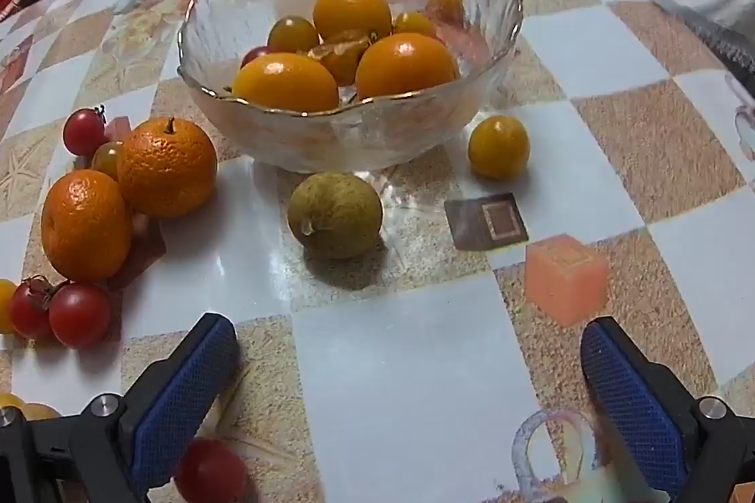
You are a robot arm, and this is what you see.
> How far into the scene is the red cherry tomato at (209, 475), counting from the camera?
7.7 cm
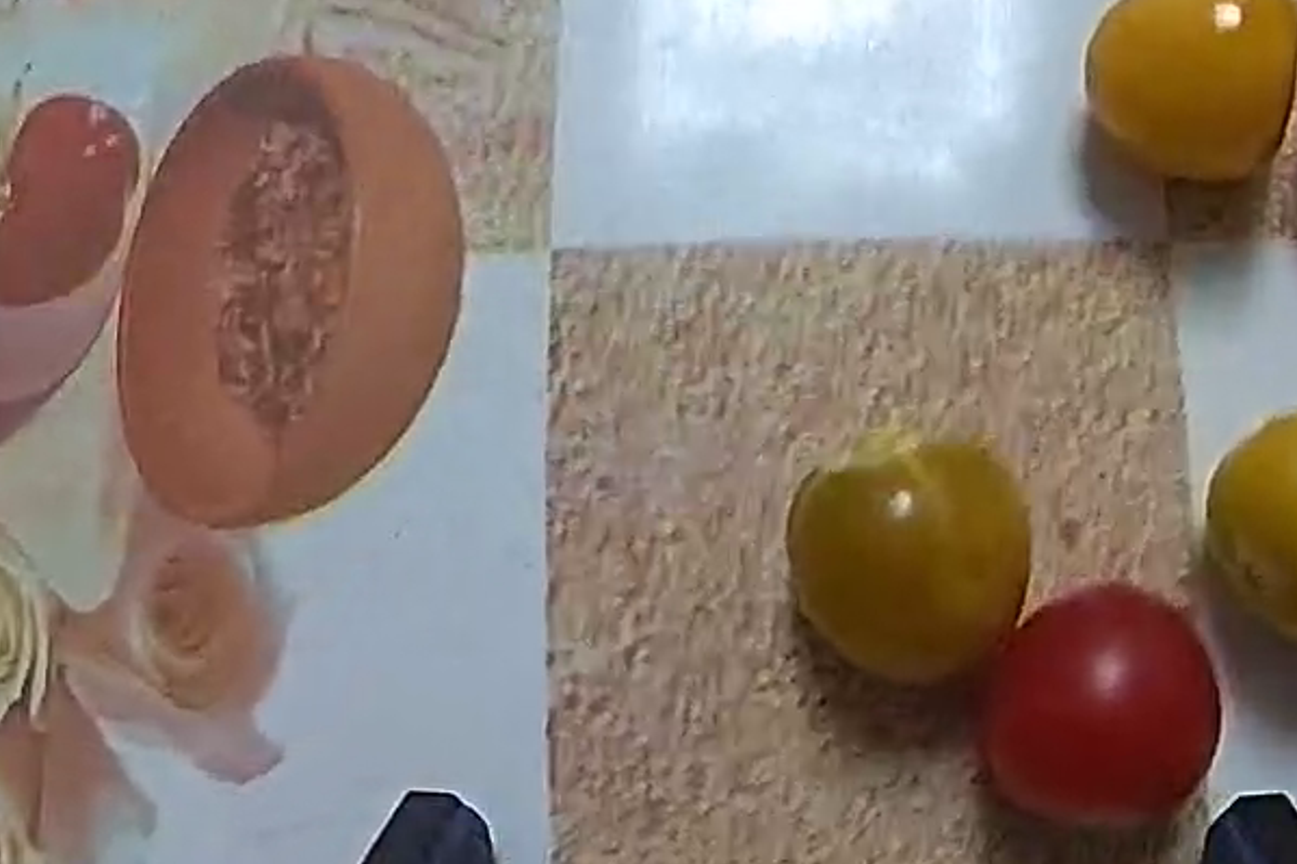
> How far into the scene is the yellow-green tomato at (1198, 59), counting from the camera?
11.9 cm
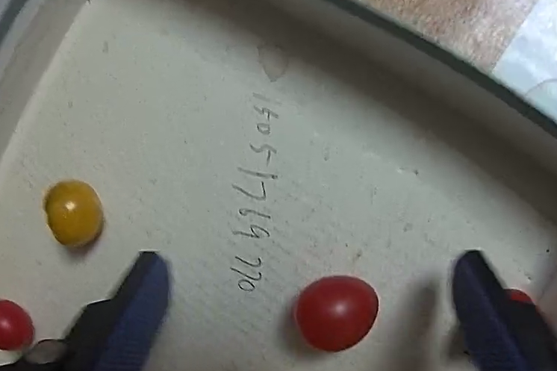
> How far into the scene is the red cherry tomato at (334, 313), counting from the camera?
11.7 cm
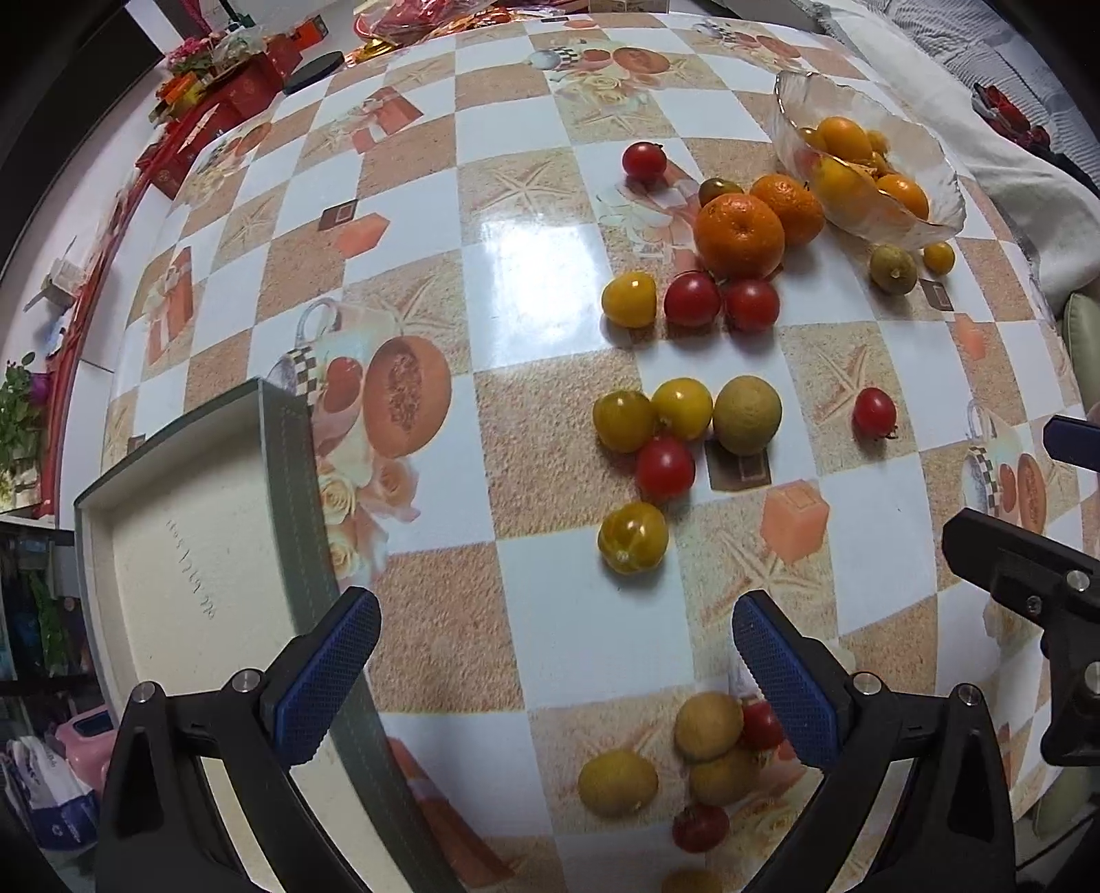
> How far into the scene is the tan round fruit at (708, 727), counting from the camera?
11.6 cm
